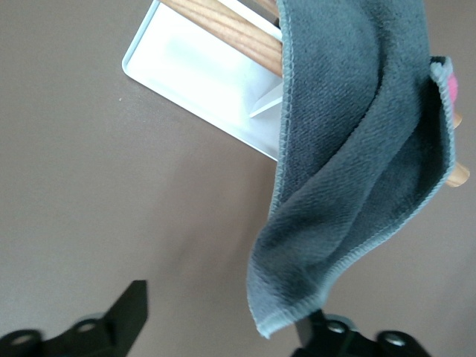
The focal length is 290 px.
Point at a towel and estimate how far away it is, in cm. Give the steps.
Position in the image: (357, 171)
Opposite edges: (278, 161), (444, 180)
Apparent size = √((444 − 278)² + (180 − 161)²) = 167 px
Real size ≈ 7.7 cm
Distance = focal length × real size ÷ apparent size = 290 × 7.7 ÷ 167 = 13.4 cm
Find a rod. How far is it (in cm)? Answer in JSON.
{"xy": [222, 21], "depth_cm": 18.4}
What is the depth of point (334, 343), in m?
0.10
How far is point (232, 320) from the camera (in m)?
0.30
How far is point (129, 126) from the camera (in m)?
0.26
